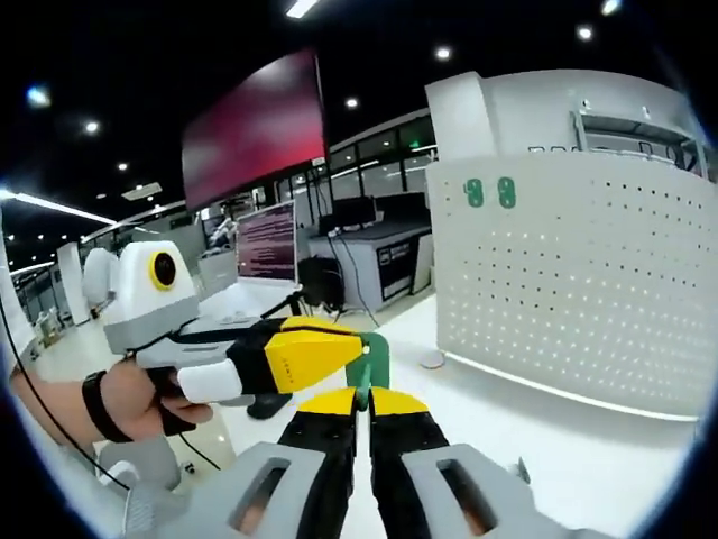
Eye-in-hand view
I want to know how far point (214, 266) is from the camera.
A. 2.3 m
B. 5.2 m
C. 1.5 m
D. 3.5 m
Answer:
D
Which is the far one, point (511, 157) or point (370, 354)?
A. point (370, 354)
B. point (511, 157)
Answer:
B
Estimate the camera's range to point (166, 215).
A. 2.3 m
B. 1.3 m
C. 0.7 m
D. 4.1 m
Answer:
D
